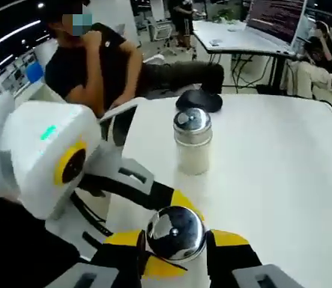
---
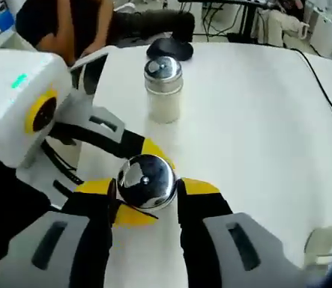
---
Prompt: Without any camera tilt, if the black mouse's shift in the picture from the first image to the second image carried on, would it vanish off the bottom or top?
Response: top

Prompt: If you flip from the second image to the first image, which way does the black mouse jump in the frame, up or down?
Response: down

